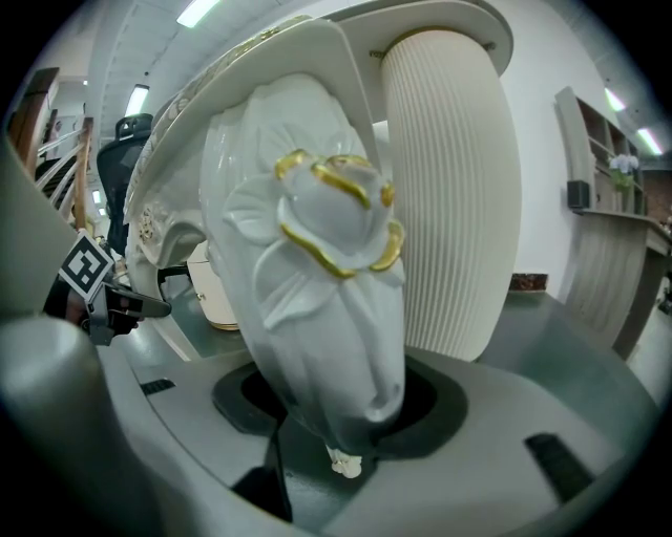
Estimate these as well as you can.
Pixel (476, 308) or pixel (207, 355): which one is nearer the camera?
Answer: pixel (476, 308)
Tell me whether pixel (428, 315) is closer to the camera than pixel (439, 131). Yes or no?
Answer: no
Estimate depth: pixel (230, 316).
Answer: 454 mm
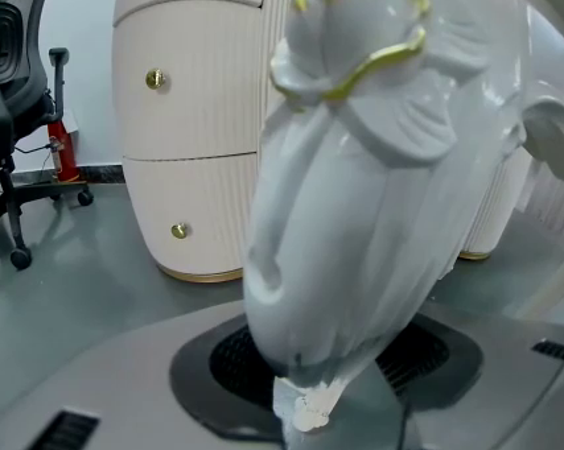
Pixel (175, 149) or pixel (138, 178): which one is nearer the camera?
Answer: pixel (175, 149)
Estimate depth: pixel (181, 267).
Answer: 381 mm
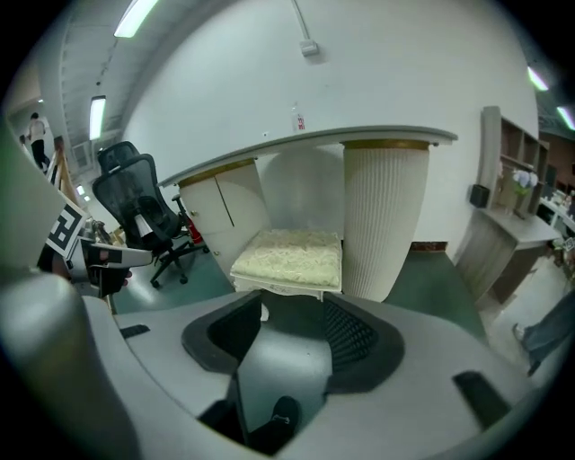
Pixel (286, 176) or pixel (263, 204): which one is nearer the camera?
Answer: pixel (263, 204)
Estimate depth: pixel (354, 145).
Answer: 318 mm
